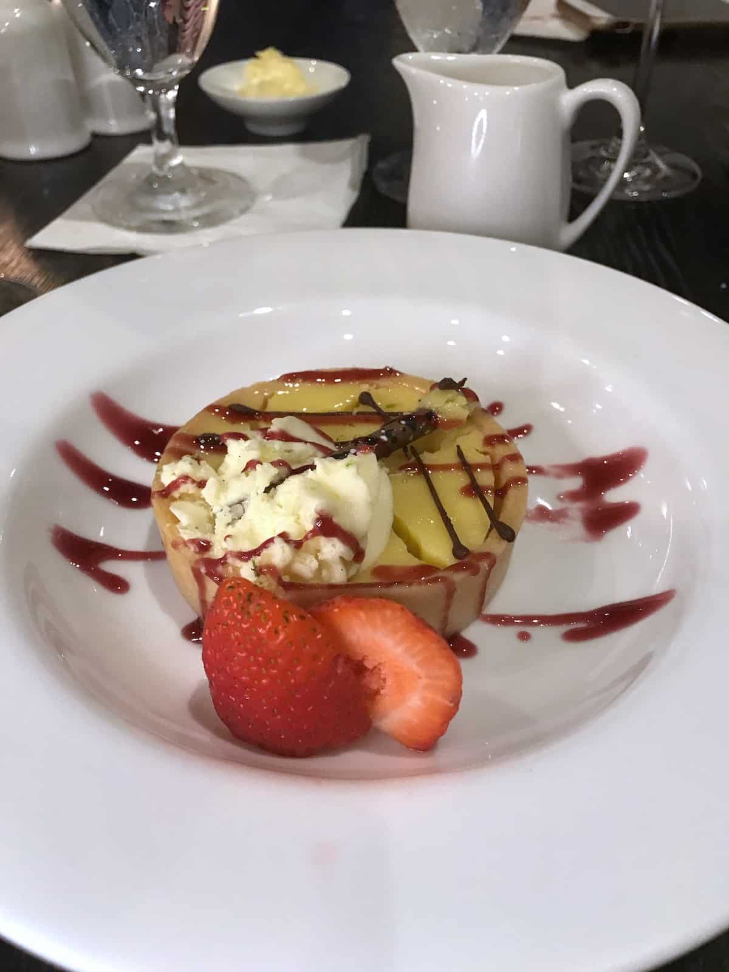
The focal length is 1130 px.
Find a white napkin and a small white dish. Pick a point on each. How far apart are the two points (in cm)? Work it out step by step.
White napkin: pixel (270, 176), depth ≈ 49.8 cm
Small white dish: pixel (273, 108), depth ≈ 52.6 cm
Gap in the image plane ≈ 4.0 cm
Depth gap = 52.6 − 49.8 = 2.8 cm
Straight-line distance = √(gap in the image plane² + depth gap²) = √(4.0² + 2.8²) = 4.9 cm
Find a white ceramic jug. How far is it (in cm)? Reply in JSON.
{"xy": [502, 145], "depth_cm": 38.8}
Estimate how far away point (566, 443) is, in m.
0.38
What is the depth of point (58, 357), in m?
0.36
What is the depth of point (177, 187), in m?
0.47
